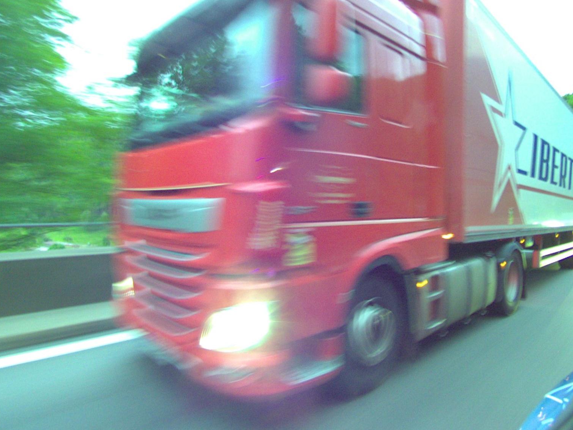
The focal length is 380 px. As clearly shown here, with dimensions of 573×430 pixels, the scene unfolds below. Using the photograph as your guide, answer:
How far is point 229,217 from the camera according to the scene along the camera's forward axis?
3.04 metres

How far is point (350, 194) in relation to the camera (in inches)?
115

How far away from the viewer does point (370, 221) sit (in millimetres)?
3087

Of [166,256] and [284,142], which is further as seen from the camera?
[166,256]

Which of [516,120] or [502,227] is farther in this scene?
[516,120]

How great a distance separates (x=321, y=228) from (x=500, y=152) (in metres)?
3.74

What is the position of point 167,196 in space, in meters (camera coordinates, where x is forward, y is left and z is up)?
(3.93, 1.28, 0.19)

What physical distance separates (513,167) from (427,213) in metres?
2.79

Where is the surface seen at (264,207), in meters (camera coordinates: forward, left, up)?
(2.75, 0.17, 0.05)

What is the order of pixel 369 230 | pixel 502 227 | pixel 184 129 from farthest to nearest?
pixel 502 227 > pixel 184 129 > pixel 369 230

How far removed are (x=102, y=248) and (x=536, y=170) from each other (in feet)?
23.5

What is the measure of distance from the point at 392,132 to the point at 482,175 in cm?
205

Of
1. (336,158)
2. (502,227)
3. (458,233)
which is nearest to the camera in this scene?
(336,158)

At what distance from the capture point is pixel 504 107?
5338 mm

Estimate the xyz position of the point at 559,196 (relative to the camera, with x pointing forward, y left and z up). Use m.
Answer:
(8.11, -5.52, 0.37)

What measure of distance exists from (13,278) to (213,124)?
11.1 feet

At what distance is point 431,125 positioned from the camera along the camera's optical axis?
12.6 ft

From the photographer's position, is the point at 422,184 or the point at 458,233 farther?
the point at 458,233

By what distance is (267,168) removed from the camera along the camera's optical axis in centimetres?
273

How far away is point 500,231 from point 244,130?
13.4 ft

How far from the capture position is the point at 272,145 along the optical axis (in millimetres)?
2721

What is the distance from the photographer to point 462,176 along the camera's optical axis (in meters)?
4.45

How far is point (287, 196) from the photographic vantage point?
263 cm
